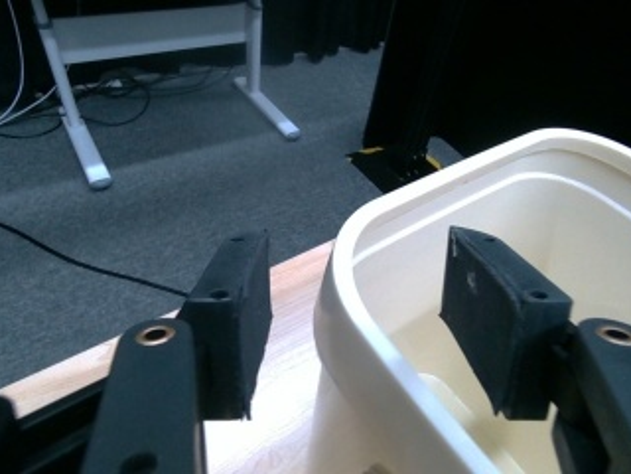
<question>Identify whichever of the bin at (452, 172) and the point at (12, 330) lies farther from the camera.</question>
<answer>The point at (12, 330) is more distant.</answer>
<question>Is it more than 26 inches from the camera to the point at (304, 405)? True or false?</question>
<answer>False.</answer>
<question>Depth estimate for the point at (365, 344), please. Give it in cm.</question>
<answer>11.4 centimeters or so.</answer>
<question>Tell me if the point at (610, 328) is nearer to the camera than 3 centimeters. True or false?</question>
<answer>False.</answer>
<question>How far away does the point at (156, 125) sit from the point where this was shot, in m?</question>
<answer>Depth: 1.701 meters.</answer>
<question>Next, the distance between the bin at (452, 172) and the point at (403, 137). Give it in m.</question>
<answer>Somewhere around 1.478 meters.</answer>
